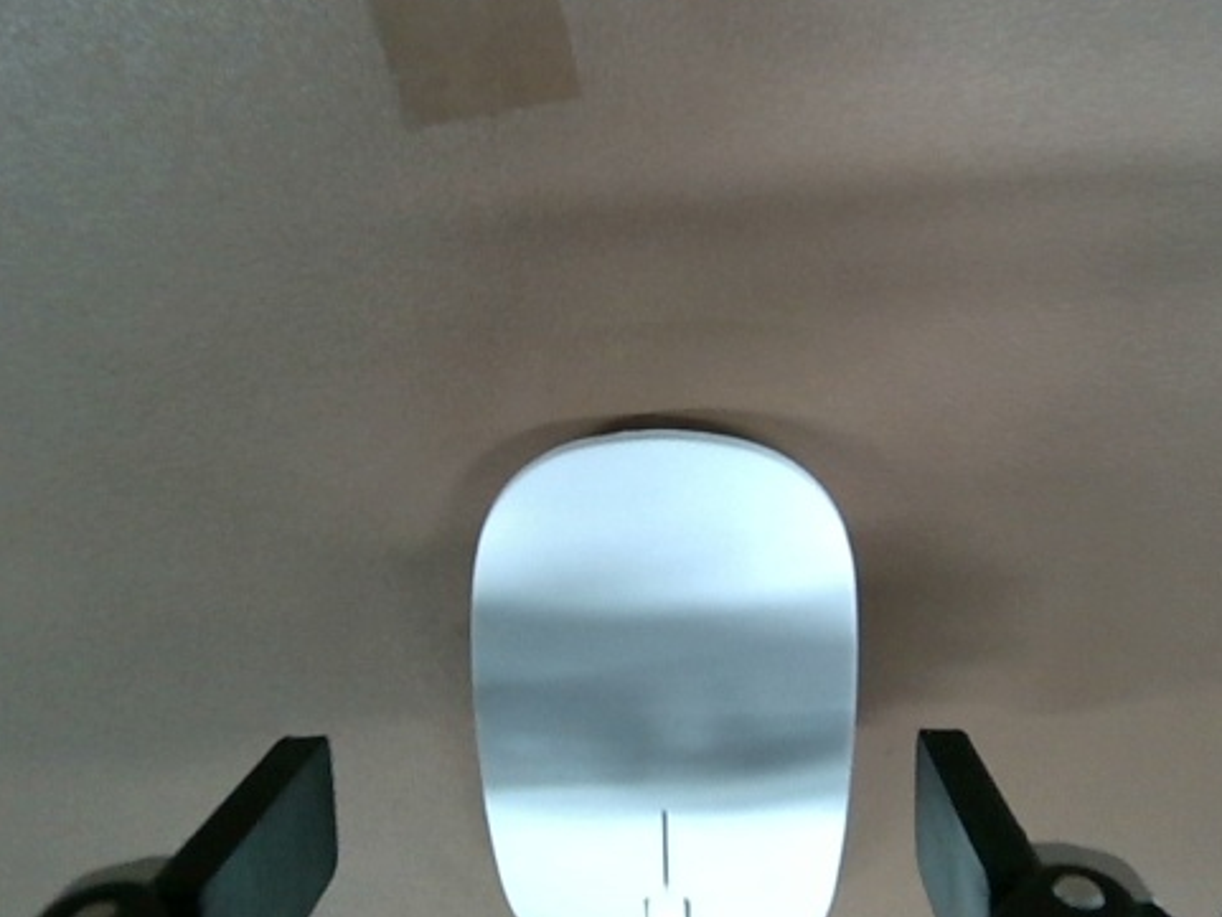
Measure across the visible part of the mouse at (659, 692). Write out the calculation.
Real size ~ 5.9 cm
Opposite edges: (473, 692), (854, 692)
Apparent size = 854 - 473 = 381 px
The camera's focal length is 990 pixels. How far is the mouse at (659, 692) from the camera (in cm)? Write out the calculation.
Depth = focal length * real size / apparent size = 990 * 5.9 / 381 = 15.3 cm
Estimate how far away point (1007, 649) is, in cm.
16.7
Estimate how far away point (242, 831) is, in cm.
12.1
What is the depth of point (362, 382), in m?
0.15
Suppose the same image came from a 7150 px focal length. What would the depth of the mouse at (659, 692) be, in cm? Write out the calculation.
Depth = focal length * real size / apparent size = 7150 * 5.9 / 381 = 110.7 cm
